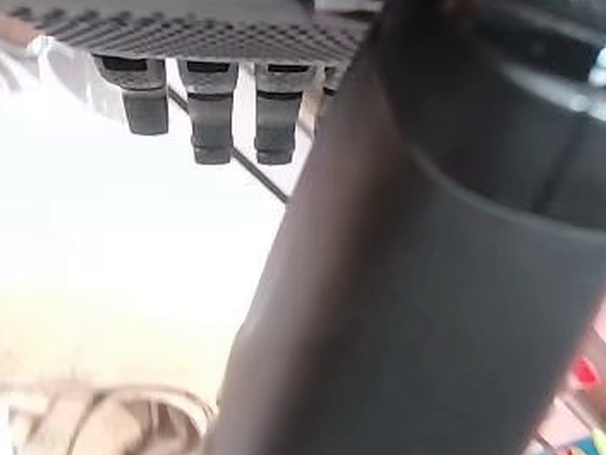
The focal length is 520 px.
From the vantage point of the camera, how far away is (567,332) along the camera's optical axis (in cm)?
6.9

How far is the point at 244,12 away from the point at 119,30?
0.021 meters

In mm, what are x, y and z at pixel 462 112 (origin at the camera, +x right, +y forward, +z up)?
(15, 52, 11)

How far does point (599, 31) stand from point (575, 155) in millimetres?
11

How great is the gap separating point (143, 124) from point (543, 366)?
0.135 metres

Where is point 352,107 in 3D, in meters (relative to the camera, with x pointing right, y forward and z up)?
(0.006, 0.063, 0.015)

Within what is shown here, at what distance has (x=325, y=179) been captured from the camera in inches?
2.72

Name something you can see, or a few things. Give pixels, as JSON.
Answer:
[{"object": "cloth", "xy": [98, 421]}]

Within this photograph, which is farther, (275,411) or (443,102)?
(275,411)

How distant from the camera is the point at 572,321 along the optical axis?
68 millimetres

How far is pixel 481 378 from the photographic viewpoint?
0.238ft

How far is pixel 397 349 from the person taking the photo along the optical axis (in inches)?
2.70

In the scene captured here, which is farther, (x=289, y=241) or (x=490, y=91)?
(x=289, y=241)

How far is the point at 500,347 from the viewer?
0.222 ft

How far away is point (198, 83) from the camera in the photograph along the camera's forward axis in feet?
0.404

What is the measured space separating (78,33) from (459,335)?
70 mm

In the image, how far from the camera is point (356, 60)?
0.063 m

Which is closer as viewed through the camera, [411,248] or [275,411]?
[411,248]
